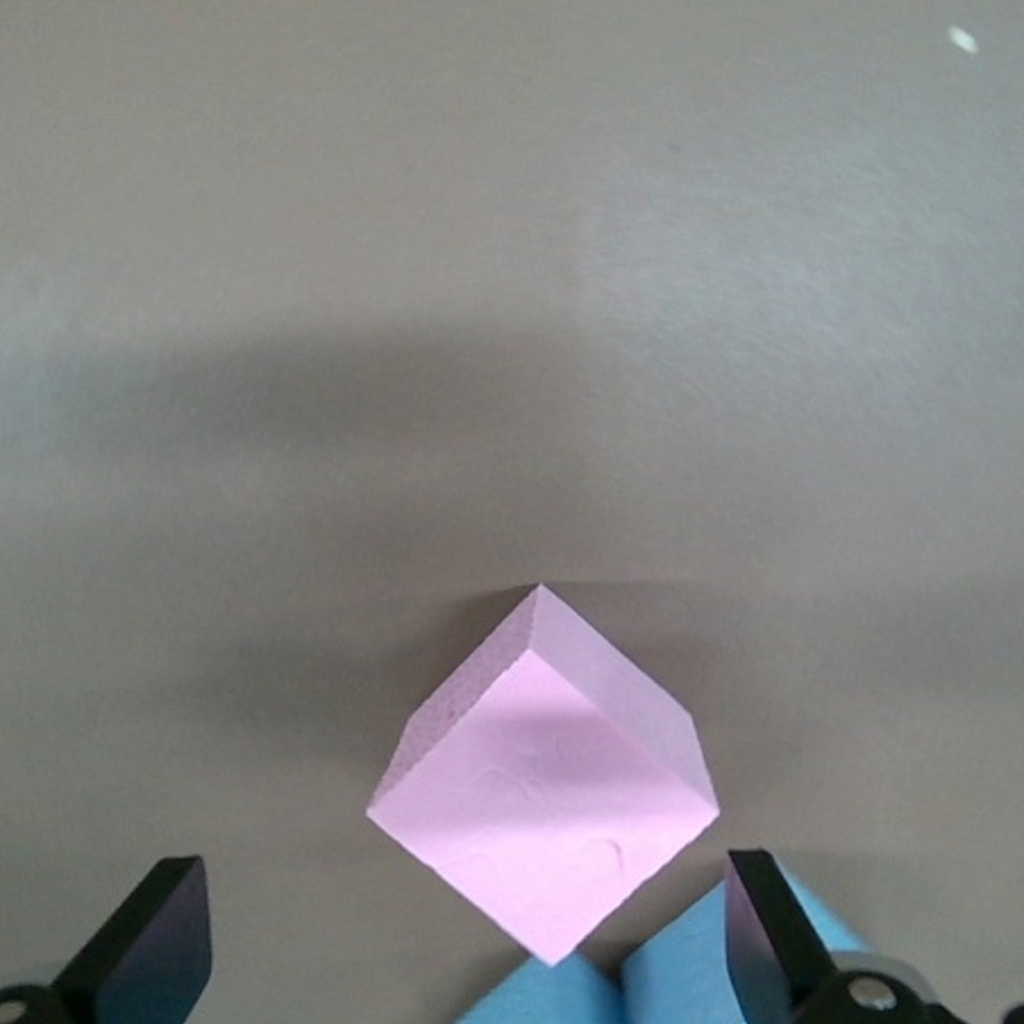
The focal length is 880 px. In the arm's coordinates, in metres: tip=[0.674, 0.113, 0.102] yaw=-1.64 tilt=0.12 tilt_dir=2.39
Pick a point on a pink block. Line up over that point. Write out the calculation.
Pink block: at (548, 782)
Spot straight below the gripper: (493, 757)
Offset right in the picture ≈ 0.013 m
Offset up in the picture ≈ -0.006 m
Picture right, in the arm's axes = (cos(yaw), sin(yaw)) = (cos(-1.64), sin(-1.64)) = (-0.069, -0.998)
Picture up, in the arm's axes = (-sin(yaw), cos(yaw)) = (0.998, -0.069)
Move = offset right × picture right + offset up × picture up = 0.013 × (-0.069, -0.998) + (-0.006) × (0.998, -0.069) = (-0.007, -0.013) m
New position = tip + move = (0.674, 0.113) + (-0.007, -0.013) = (0.667, 0.100) m
Distance to move = √((-0.007)² + (-0.013)²) = 0.015 m
Lined up already (within 0.02 m)? 0.015 < 0.02, so yes
